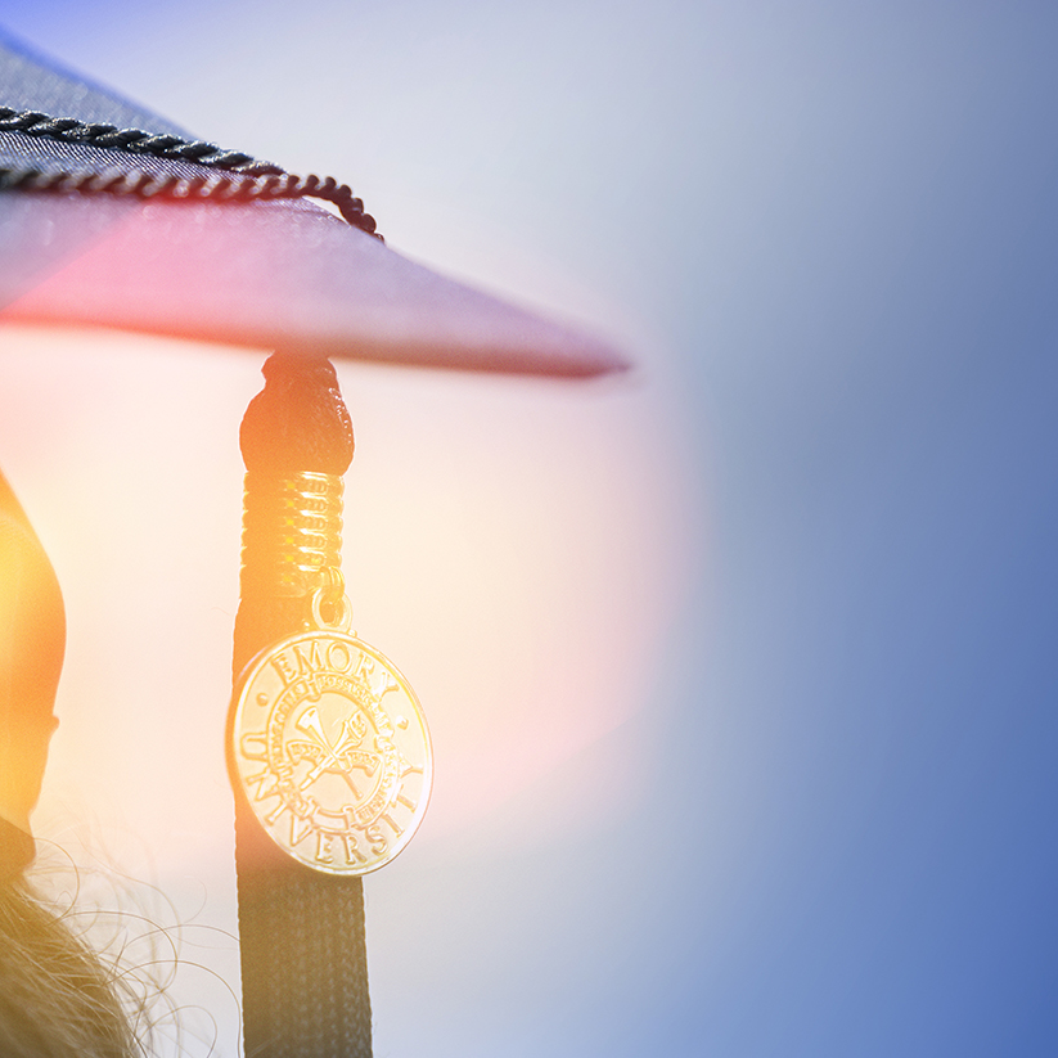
[request] Need depth of the gold medallion charm from the camera. (Unit: m)
[reply] about 0.172 m
[request] Of the surface at x=557, y=356 and the surface at x=295, y=895, which one is farther from the camera?
[reply] the surface at x=295, y=895
[request] How far off is the surface at x=311, y=439 from whoever took this picture in m?
[reply] about 0.171 m
[request] Tell me the distance from the camera to the surface at x=311, y=607. (Unit: m)
[reply] about 0.173 m
